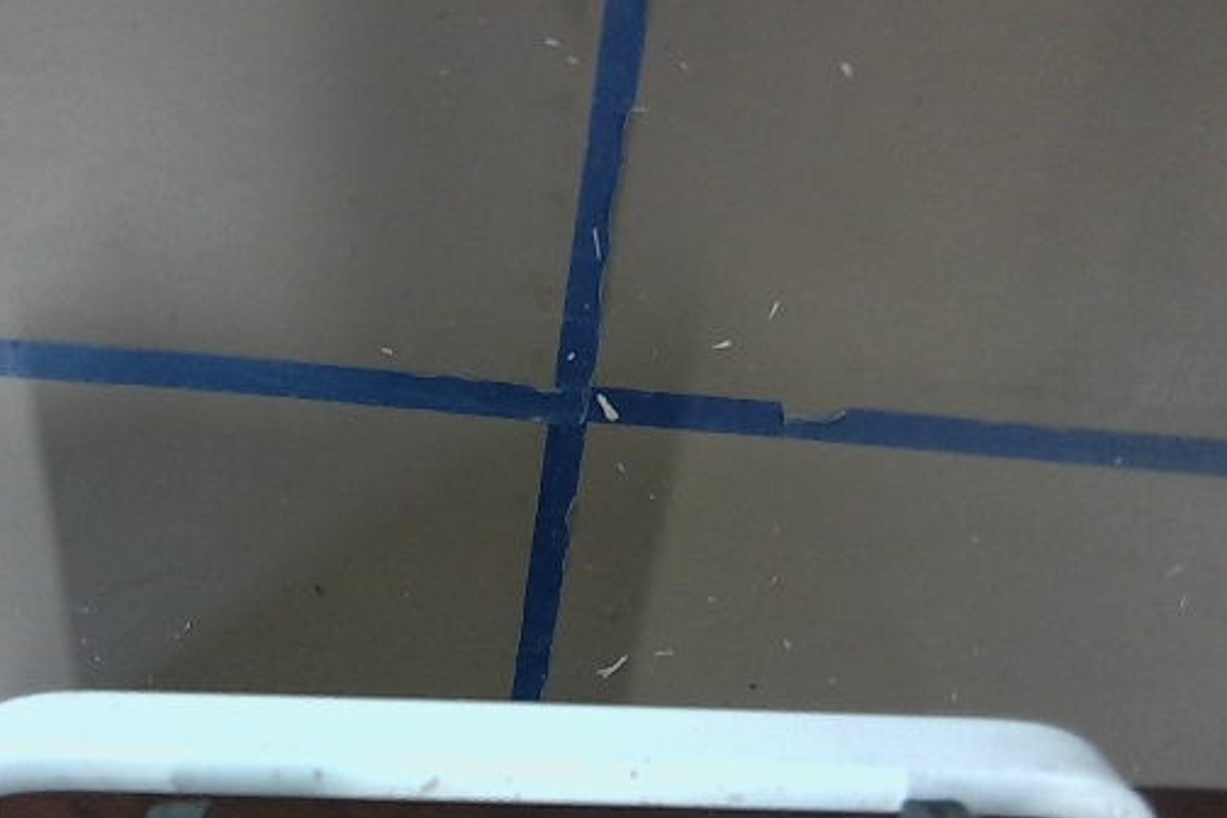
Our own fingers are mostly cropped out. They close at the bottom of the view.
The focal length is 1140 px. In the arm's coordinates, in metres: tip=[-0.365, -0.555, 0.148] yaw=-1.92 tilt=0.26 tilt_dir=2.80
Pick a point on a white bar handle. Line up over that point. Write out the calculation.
White bar handle: at (529, 743)
Where the gripper would land: (528, 425)
Gap right in the picture: about -0.004 m
Gap up in the picture: about 0.019 m (as if seen from straight overhead; perspective puts the point's pixel below the landing spot)
Picture right, in the arm's axes = (cos(yaw), sin(yaw)) = (cos(-1.92), sin(-1.92)) = (-0.342, -0.940)
Picture up, in the arm's axes = (-sin(yaw), cos(yaw)) = (0.940, -0.342)
Move = gap right * picture right + gap up * picture up = -0.004 * (-0.342, -0.940) + 0.019 * (0.940, -0.342) = (0.019, -0.003) m
Target = tip + move = (-0.365, -0.555) + (0.019, -0.003) = (-0.346, -0.558) m
Distance to move = sqrt(0.019^2 + (-0.003)^2) = 0.019 m
Lined up already (within 0.02 m)? 0.019 < 0.02, so yes
